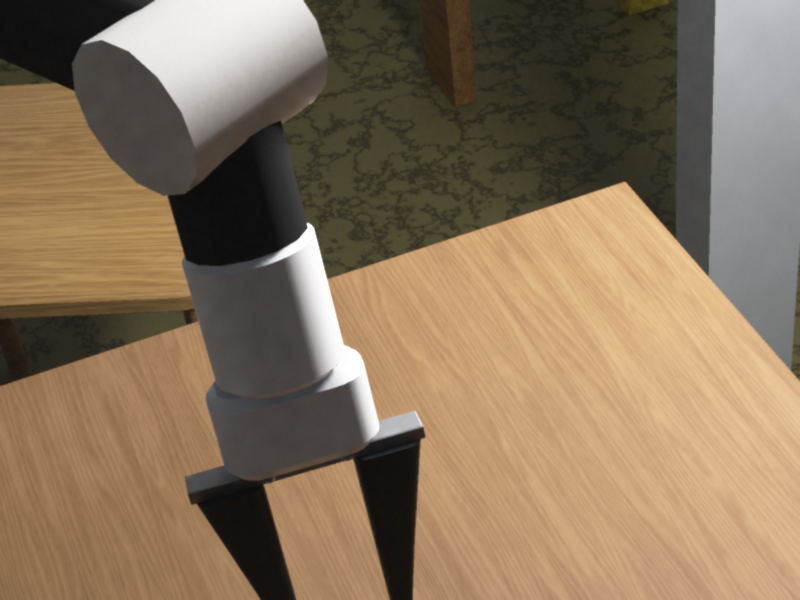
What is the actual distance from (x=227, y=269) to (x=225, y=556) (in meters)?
0.35

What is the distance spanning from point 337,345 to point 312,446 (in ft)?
0.14

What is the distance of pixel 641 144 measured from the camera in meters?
2.72

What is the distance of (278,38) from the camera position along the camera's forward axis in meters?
0.66

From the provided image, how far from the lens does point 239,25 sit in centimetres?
65.0

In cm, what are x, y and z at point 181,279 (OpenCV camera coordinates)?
(-23.1, -2.2, 184.1)

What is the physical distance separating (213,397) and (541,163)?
2.03m

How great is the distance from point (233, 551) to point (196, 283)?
12.3cm

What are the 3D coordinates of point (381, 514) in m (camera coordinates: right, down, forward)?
(-0.008, 0.092, 0.744)

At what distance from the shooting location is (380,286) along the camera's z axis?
3.815 ft

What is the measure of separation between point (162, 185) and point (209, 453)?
1.357 feet

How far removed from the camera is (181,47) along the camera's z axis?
0.64 metres

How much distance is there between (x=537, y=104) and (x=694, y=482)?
1875 mm

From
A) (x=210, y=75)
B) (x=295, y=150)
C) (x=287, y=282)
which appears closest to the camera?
(x=210, y=75)

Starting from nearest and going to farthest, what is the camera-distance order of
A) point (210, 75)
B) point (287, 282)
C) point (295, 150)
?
point (210, 75) → point (287, 282) → point (295, 150)

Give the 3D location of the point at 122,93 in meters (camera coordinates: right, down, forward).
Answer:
(-0.104, -0.077, 0.651)

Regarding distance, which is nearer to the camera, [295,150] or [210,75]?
[210,75]

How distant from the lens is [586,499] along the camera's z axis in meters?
1.00

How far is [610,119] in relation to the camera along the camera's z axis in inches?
109.36

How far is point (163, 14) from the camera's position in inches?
25.54

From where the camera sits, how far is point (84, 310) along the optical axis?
1.85 m

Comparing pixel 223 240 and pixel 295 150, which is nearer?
pixel 223 240

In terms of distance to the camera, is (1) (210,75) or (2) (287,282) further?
(2) (287,282)
